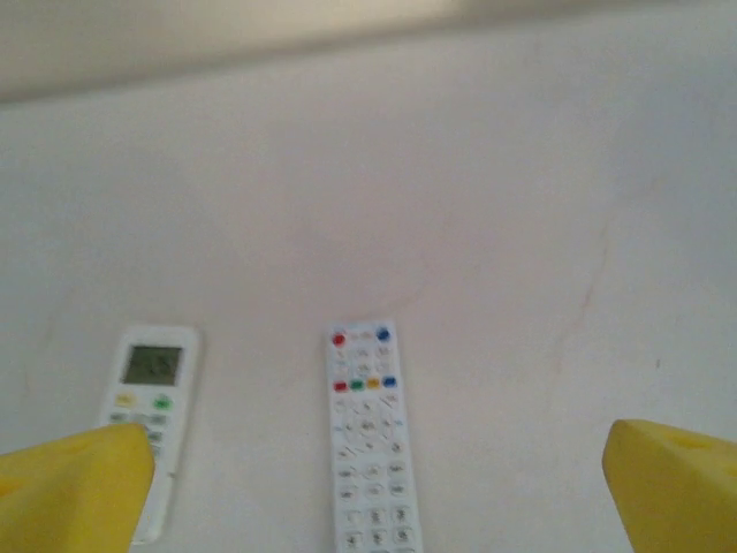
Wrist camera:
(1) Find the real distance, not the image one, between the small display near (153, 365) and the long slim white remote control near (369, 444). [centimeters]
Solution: 16.1 centimetres
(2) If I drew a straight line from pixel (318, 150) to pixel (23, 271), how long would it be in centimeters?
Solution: 26.2 centimetres
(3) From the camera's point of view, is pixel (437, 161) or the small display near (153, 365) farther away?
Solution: pixel (437, 161)
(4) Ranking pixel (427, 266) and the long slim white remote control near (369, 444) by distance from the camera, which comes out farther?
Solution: pixel (427, 266)
